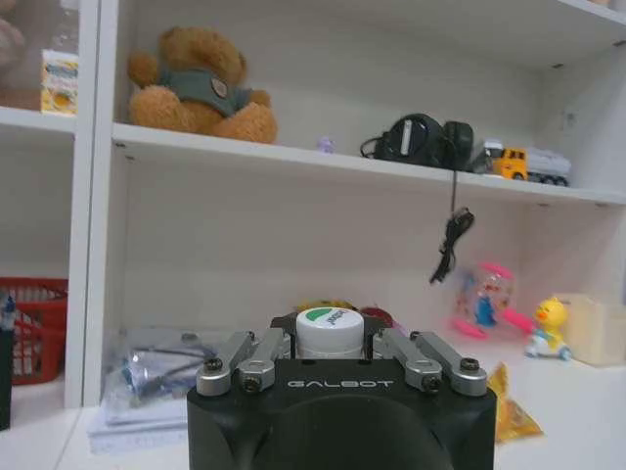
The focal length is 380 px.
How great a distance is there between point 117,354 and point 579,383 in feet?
2.44

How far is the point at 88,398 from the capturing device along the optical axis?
0.46 meters

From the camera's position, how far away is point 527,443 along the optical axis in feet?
1.50

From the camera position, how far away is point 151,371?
48.2 cm

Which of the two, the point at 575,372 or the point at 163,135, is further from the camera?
the point at 575,372

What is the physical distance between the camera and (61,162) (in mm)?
631

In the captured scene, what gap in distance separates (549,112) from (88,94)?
1019mm

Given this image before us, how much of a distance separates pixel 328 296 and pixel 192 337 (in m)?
0.30

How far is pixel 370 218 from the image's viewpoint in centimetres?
84.3

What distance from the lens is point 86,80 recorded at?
0.43m

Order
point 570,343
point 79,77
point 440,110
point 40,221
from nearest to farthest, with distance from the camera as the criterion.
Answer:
point 79,77 < point 40,221 < point 570,343 < point 440,110

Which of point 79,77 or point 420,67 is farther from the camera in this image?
point 420,67

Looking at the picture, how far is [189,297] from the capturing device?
0.73 meters

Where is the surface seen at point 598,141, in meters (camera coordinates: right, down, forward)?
(0.647, -0.218, 0.849)

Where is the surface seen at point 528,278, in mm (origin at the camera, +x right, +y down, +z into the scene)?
(573, 104, 994)

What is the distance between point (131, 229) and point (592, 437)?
0.75 m

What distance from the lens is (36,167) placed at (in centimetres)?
62.0

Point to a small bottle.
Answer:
(331, 331)
